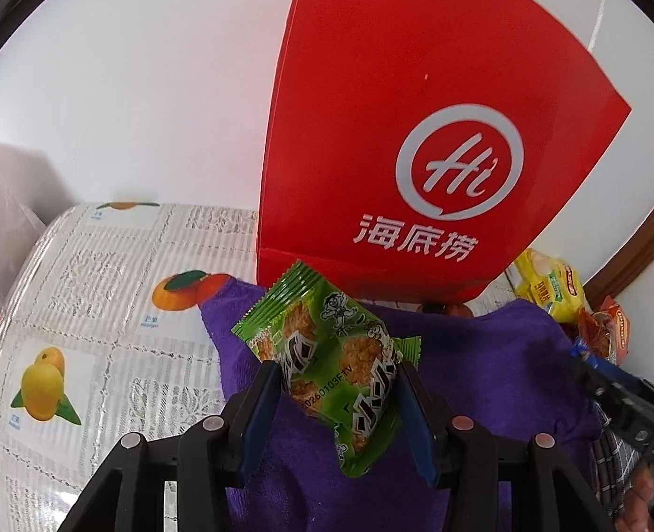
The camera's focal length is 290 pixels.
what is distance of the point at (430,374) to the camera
0.217 m
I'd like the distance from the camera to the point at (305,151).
0.149 m
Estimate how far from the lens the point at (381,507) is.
0.141 m
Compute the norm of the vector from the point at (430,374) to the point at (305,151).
0.194 m
